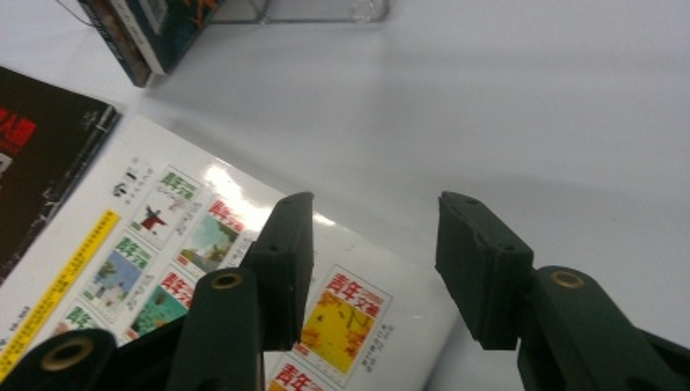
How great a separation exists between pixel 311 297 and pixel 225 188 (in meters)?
0.064

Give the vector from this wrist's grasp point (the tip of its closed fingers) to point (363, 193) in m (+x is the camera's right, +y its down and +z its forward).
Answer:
(0.000, -0.008, 0.046)

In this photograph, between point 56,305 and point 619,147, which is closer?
point 619,147

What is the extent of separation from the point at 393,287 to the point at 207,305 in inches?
3.28

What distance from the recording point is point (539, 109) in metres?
0.151

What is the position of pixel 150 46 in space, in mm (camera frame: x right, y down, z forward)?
(-108, -83, 195)

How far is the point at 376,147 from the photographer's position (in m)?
0.165

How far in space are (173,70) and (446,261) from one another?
0.212 meters

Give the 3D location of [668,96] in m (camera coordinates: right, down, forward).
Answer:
(0.128, -0.039, 0.139)

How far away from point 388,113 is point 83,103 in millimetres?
199

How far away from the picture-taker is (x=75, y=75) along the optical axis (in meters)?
0.249

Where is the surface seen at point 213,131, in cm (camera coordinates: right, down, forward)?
(-7.2, -3.6, 19.5)

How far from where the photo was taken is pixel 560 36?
16.1 cm

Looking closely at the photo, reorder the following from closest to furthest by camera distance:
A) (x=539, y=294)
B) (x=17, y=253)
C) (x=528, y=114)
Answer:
(x=539, y=294), (x=528, y=114), (x=17, y=253)

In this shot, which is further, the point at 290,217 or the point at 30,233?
the point at 30,233

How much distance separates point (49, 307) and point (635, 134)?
26.0 cm

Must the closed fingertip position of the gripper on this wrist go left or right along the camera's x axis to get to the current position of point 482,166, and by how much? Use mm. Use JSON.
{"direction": "right", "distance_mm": 49}

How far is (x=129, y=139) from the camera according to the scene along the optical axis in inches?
7.14

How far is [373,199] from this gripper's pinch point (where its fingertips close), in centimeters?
4.4

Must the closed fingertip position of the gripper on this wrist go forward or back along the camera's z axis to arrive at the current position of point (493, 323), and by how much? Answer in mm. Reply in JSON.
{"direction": "back", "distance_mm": 39}

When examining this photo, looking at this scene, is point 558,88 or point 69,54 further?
point 69,54

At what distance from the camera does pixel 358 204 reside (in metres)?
0.157

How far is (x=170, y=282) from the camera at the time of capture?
151 millimetres

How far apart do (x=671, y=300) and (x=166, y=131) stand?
21.7 centimetres

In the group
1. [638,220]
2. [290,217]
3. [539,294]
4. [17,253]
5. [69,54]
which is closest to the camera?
[539,294]

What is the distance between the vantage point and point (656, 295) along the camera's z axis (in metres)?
0.117

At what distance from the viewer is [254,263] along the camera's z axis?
2.80 inches
